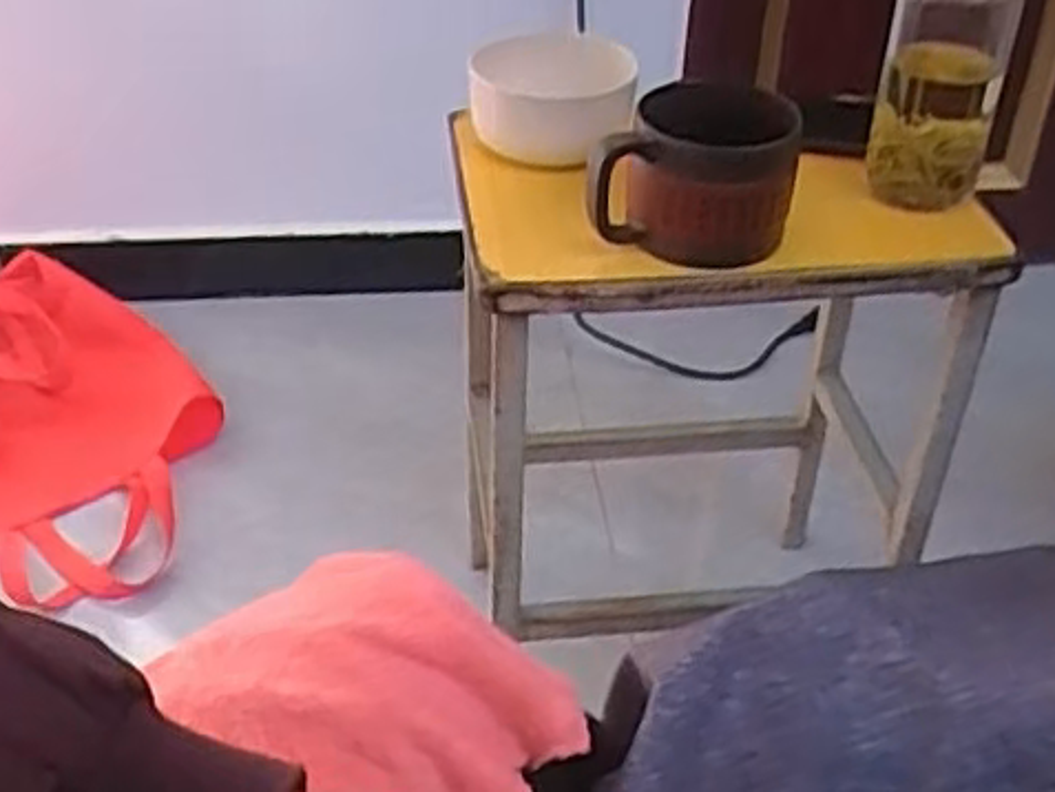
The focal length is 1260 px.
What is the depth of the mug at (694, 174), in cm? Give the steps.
Edge pixels: (587, 174), (797, 174)
Physical span ≈ 12.5 cm
Span in pixels = 797 − 587 = 210 px
Depth = focal length × physical span / span in pixels = 1260 × 12.5 / 210 = 75.0 cm
